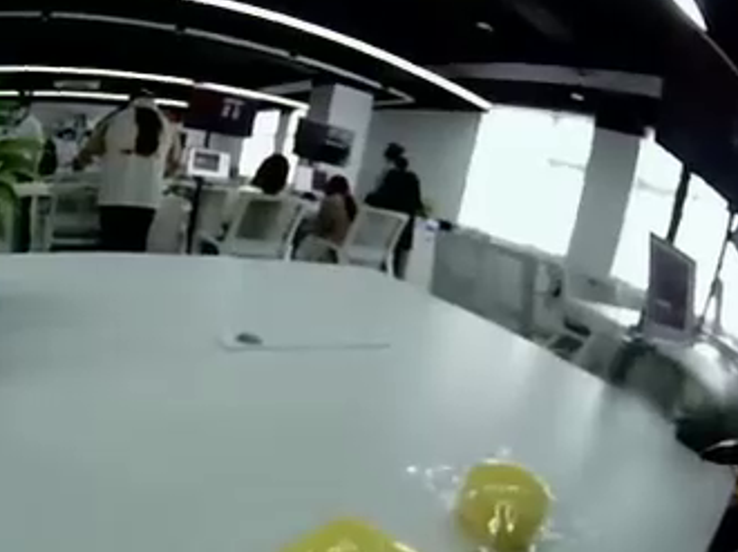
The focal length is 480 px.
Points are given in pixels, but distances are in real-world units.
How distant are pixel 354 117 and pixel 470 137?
5.283 feet

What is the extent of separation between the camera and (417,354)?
754 millimetres

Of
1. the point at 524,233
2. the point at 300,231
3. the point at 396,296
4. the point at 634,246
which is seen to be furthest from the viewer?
the point at 524,233

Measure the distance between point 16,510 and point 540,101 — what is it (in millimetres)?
5599

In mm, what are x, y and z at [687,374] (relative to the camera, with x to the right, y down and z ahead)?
(670, 162, 808)

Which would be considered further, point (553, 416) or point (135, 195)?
point (135, 195)

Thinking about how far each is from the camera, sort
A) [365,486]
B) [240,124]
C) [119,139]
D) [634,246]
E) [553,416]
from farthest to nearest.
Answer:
[634,246], [240,124], [119,139], [553,416], [365,486]

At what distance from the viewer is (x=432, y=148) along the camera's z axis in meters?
5.964

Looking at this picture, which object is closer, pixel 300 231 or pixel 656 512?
pixel 656 512

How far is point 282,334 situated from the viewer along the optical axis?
0.693 meters

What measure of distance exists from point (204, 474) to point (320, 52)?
5.668 m

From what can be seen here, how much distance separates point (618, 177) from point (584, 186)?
397mm

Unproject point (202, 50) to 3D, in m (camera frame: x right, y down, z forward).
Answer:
(-1.991, -3.027, 5.391)

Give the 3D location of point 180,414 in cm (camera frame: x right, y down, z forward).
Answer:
(-17.5, 12.6, 40.1)

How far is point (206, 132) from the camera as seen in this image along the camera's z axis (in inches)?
129.37

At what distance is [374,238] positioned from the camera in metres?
3.252

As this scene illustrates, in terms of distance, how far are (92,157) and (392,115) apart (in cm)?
474.0

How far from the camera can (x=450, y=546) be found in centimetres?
31.4

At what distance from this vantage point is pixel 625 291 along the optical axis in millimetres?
3798

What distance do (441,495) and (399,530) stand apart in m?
0.072

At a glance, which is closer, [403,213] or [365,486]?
[365,486]

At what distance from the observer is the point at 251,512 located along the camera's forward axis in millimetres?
299

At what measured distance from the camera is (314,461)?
386mm
